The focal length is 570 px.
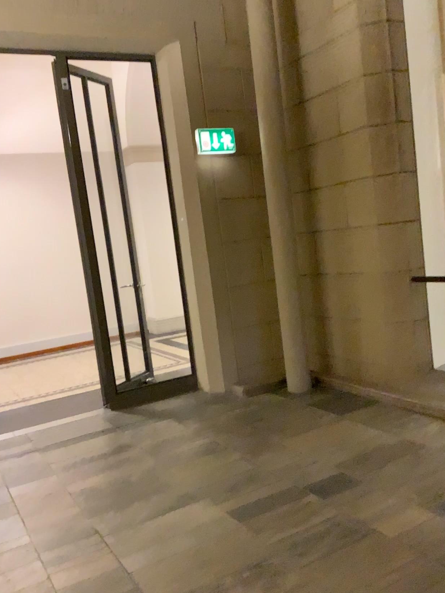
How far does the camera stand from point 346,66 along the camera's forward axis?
4591 mm

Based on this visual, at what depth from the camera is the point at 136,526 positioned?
2.95m

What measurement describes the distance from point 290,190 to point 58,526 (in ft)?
10.3

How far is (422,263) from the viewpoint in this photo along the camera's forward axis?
465 centimetres

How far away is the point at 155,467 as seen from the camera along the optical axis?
3.68 meters

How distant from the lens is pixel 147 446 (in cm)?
408

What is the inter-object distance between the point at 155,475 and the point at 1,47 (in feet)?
10.9

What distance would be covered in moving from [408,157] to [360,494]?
2750mm

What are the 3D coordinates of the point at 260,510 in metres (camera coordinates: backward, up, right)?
(-2.97, -1.11, 0.20)

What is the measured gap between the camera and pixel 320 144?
192 inches

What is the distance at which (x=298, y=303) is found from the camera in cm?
498

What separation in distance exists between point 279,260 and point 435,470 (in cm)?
226

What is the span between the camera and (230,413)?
4.65m

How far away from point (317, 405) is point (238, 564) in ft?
7.49

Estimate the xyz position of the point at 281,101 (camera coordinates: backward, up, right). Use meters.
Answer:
(-4.82, 1.64, 0.50)

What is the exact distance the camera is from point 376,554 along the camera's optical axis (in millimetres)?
2452

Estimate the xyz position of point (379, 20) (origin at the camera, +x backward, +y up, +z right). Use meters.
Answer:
(-4.44, 2.14, 1.22)

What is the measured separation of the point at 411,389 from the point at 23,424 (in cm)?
315
